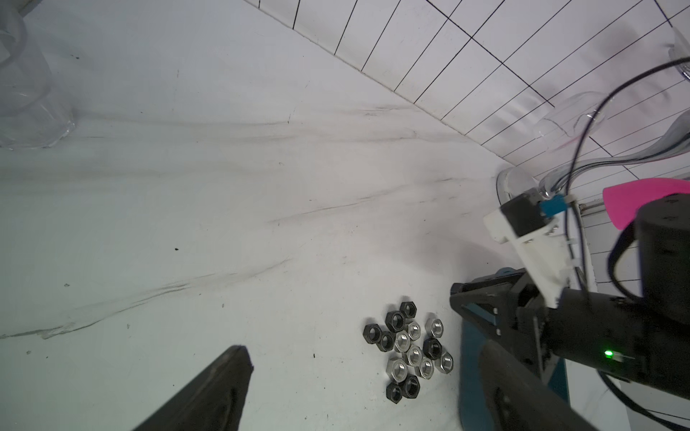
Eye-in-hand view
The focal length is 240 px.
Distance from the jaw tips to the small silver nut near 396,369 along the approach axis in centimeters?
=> 13.4 cm
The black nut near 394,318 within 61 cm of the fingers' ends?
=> yes
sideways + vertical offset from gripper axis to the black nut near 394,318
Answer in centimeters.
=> right by 5.3 cm and down by 17.1 cm
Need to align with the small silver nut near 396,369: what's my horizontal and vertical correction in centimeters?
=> right by 5.5 cm and down by 22.0 cm
